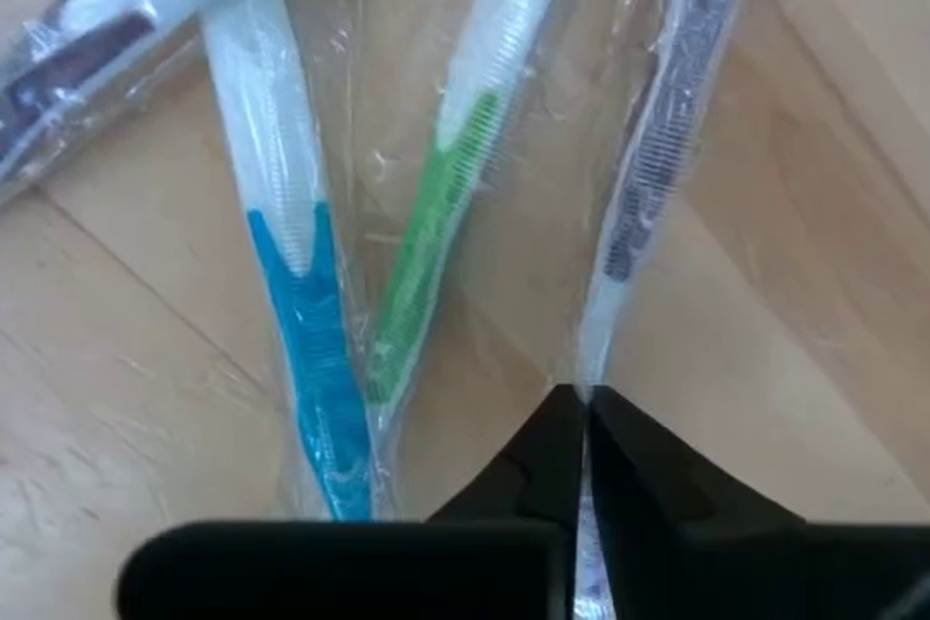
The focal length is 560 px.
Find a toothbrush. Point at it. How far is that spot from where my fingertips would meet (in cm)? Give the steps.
Where the fingertips would meet: at (585, 407), depth ≈ 10.9 cm
Toothbrush: at (245, 24), depth ≈ 9.0 cm
Ahead = object depth - fingertip depth = 9.0 - 10.9 = -1.9 cm
Right of the fingertips ≈ -5.7 cm
Down from the fingertips ≈ -6.5 cm
Total distance = sqrt(ahead^2 + right^2 + down^2) = sqrt((-1.9)^2 + (-5.7)^2 + (-6.5)^2) = 8.9 cm
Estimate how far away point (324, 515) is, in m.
0.119
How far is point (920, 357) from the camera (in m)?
0.118
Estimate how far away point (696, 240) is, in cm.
11.0
